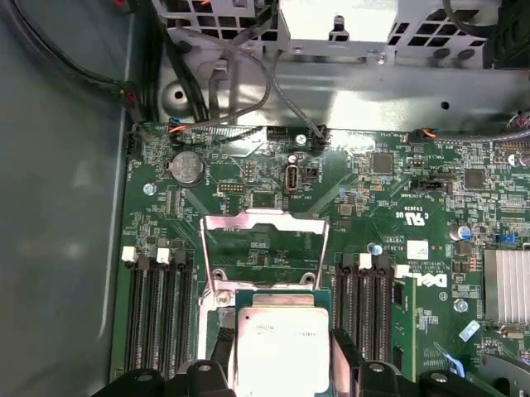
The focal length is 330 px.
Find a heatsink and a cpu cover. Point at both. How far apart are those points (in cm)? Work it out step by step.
Heatsink: pixel (507, 285), depth: about 18.8 cm
Cpu cover: pixel (263, 222), depth: about 15.4 cm
Offset across the image: about 14.7 cm
Depth offset = 18.8 - 15.4 = 3.4 cm
Distance = sqrt(offset across the image^2 + depth offset^2) = sqrt(14.7^2 + 3.4^2) = 15.1 cm
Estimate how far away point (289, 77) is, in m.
0.23
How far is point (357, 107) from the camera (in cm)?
22.5
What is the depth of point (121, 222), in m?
0.21
